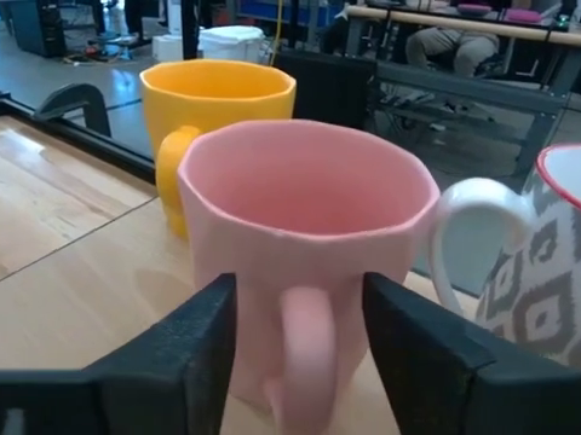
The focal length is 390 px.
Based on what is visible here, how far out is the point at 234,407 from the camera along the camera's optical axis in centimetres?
16.2

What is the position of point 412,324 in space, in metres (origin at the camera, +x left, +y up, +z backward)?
(-0.024, -0.021, -0.078)

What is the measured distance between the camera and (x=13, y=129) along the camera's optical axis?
47.2 cm

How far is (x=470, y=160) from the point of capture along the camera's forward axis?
8.820 feet

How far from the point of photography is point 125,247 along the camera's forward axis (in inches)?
9.44

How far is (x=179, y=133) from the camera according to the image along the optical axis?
19.0 centimetres

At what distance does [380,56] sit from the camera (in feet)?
9.134

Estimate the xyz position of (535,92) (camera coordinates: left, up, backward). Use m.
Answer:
(-1.335, 0.684, -2.191)

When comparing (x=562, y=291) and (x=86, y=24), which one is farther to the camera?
(x=86, y=24)

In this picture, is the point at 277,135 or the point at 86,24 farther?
the point at 86,24

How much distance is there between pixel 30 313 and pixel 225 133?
0.136 metres

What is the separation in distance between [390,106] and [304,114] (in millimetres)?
671

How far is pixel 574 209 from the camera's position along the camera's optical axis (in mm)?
120

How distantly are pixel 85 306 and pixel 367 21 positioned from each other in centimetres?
265.4

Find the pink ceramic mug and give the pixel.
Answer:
[299,242]

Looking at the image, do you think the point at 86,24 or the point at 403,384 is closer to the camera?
the point at 403,384

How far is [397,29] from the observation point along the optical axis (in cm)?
295.6

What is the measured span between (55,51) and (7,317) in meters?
4.850
